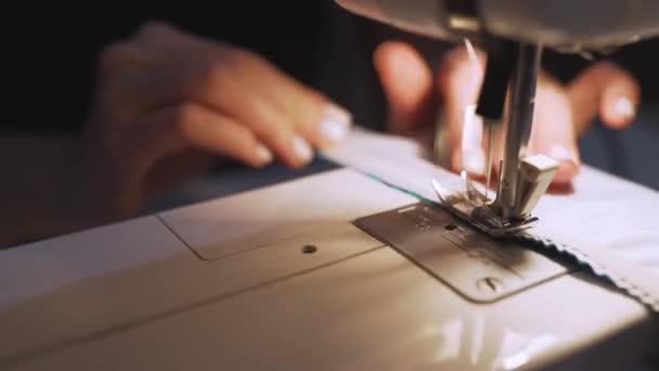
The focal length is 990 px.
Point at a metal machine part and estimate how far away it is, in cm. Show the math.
Location: (461, 253)
Edges: (359, 218), (565, 272)
Size in the image = √((565 - 359)² + (272 - 218)²) = 213 px
True size ≈ 7.0 cm
Distance from the camera = focal length · true size / size in the image = 990 · 7.0 / 213 = 32.5 cm
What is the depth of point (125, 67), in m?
0.46
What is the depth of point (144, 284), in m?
0.32
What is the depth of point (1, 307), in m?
0.31
